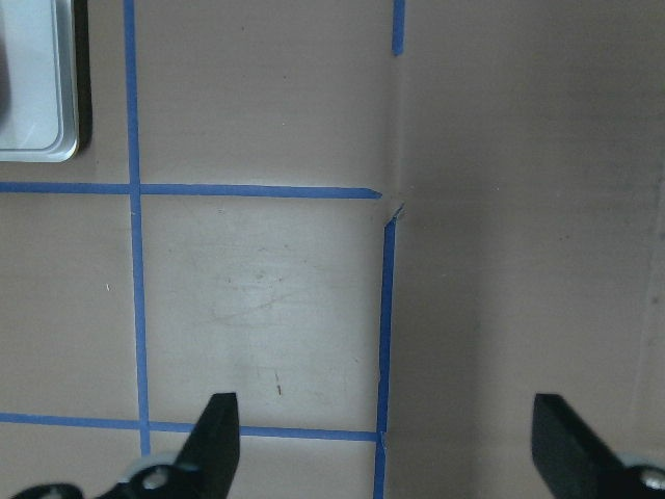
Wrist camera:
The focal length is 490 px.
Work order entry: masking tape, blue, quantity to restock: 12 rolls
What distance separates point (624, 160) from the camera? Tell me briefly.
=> Depth: 0.431 m.
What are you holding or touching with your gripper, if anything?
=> Nothing.
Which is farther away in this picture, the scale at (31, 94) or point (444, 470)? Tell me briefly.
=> Point (444, 470), by depth.
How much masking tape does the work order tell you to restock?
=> 12 rolls
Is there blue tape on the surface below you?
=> Yes, there is.
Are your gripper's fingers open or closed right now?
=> The gripper is open, with a wide gap between its fingers.
